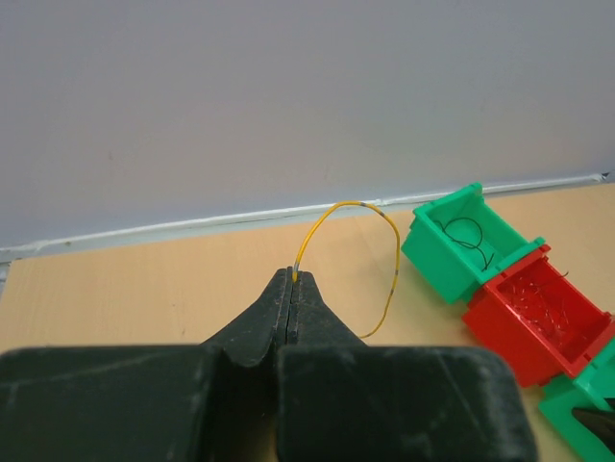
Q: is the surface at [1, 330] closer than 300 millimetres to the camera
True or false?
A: false
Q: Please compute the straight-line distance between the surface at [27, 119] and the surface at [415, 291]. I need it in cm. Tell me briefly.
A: distance from the surface at [27, 119] to the surface at [415, 291] is roughly 52.2 centimetres
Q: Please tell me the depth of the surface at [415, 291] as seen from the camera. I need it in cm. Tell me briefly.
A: The camera is separated from the surface at [415, 291] by 54.2 centimetres.
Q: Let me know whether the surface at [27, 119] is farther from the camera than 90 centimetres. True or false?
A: false
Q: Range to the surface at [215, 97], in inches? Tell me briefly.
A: Along the camera's viewing axis, the surface at [215, 97] is 17.6 inches out.
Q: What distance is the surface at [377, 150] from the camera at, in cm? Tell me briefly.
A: The surface at [377, 150] appears at a camera distance of 58.8 centimetres.
